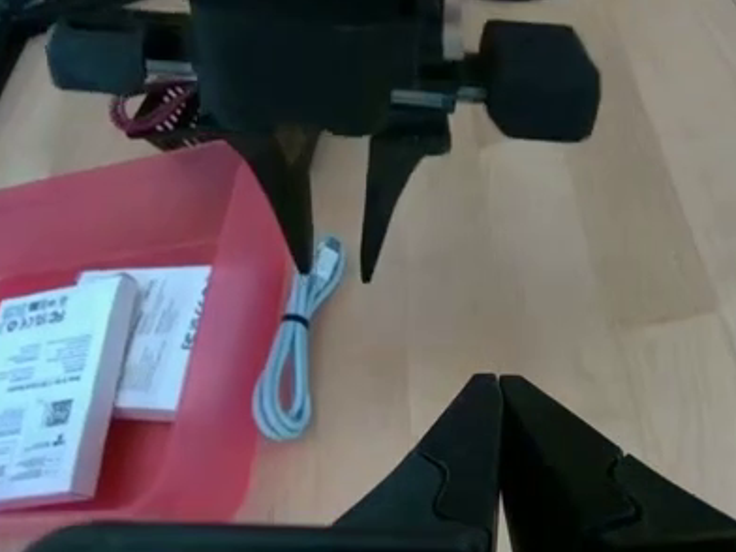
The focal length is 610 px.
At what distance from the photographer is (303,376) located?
0.956 feet

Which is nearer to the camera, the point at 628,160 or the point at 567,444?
the point at 567,444

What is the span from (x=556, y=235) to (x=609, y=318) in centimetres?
5.4

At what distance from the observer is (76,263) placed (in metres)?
0.412

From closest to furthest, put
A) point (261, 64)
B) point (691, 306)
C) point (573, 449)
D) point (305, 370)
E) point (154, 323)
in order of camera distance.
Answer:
point (573, 449), point (261, 64), point (691, 306), point (305, 370), point (154, 323)

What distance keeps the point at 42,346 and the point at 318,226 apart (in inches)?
6.23

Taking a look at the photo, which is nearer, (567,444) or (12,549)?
(567,444)

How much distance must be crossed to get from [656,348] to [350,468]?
0.143 meters

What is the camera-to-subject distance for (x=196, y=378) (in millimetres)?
248

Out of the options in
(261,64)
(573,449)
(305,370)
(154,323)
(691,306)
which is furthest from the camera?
(154,323)

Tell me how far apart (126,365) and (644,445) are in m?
0.255

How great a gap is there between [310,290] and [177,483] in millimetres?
117

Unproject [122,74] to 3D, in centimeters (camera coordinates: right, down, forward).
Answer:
(-8.2, -6.8, 21.8)

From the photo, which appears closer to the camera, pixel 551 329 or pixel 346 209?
pixel 551 329

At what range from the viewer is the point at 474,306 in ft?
0.956

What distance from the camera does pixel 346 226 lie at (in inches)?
13.85

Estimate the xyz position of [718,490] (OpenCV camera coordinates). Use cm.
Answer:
(13.0, 8.0, 21.0)

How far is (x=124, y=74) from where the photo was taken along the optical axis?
0.218 metres

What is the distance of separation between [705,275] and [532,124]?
120 mm

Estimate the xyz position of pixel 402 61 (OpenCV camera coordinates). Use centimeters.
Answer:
(0.9, -5.3, 15.3)

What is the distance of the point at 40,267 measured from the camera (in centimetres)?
42.2

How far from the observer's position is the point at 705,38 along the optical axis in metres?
0.334

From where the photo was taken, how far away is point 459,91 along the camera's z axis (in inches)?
8.57
